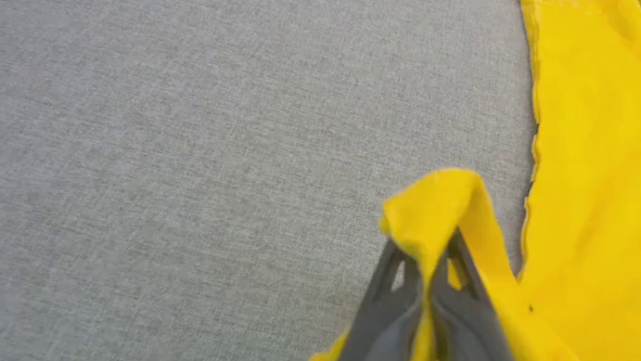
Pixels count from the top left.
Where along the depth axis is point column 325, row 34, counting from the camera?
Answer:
25.1 centimeters
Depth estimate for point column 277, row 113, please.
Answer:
21.4 centimeters
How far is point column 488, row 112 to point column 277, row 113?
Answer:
10.8 centimeters
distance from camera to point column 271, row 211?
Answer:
18.5 centimeters
